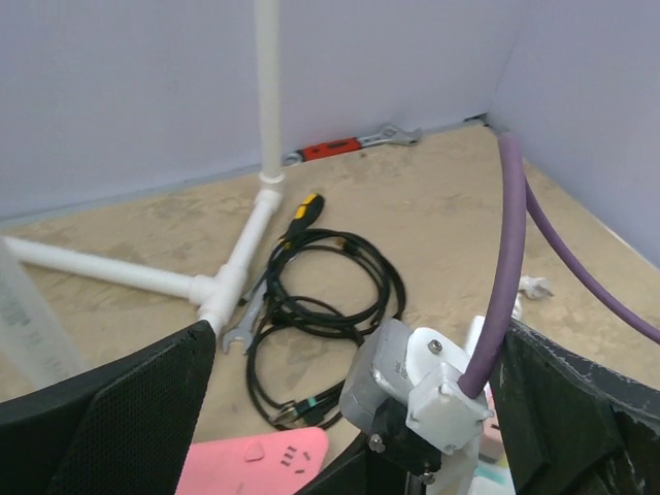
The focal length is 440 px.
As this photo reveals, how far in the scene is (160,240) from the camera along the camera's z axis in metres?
0.574

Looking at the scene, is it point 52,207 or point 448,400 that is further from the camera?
point 52,207

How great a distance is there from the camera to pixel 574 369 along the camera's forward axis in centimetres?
9.3

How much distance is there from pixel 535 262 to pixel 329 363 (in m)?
0.341

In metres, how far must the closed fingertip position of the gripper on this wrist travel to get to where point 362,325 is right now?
0.367

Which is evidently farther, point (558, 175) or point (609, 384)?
point (558, 175)

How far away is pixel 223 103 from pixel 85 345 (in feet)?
1.141

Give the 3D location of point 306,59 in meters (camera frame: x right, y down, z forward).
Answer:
(-0.031, -0.269, 0.641)

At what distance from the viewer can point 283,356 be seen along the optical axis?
1.567 ft

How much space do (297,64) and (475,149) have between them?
14.11 inches

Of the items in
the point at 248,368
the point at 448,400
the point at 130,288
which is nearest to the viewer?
the point at 448,400

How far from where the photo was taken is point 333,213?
25.12 inches

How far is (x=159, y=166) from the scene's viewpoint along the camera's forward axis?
0.646 m

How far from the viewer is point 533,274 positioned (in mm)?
594

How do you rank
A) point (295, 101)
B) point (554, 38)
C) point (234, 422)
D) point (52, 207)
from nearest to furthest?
point (234, 422) < point (52, 207) < point (295, 101) < point (554, 38)

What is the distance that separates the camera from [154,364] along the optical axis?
113 mm

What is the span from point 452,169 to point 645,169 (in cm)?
30.4

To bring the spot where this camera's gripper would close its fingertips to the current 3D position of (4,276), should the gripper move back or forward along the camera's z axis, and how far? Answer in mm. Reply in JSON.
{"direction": "forward", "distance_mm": 38}

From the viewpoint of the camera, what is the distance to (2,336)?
201 mm

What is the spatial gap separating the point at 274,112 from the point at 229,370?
0.296 meters

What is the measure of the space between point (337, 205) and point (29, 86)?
0.378m

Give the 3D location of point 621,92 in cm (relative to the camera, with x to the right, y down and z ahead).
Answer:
(45.9, -24.5, 64.9)

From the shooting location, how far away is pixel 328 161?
722 mm

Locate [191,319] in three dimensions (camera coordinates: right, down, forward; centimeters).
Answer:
(-14.9, 7.8, 49.9)

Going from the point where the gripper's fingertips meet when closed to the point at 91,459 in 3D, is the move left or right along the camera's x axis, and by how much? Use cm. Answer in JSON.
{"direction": "left", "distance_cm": 5.4}

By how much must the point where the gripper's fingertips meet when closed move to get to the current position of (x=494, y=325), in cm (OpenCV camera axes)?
(4.1, -0.2, -1.9)

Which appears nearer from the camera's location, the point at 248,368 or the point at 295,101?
the point at 248,368
